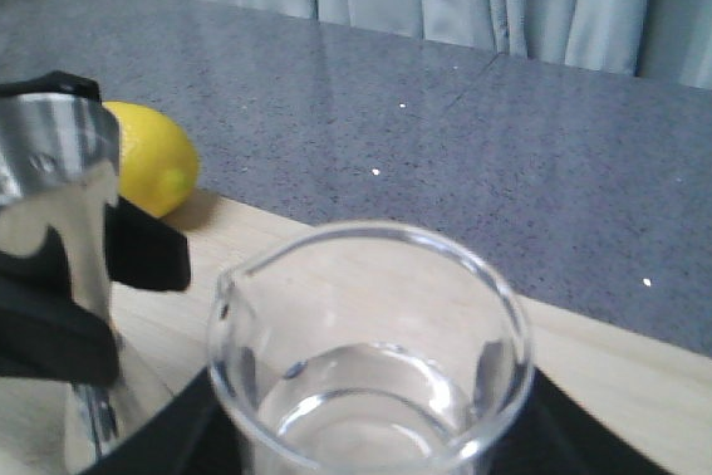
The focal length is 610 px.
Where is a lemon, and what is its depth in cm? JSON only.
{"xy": [160, 163], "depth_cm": 32.3}
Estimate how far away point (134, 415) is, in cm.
18.8
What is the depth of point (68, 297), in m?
0.150
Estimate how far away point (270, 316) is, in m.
0.125
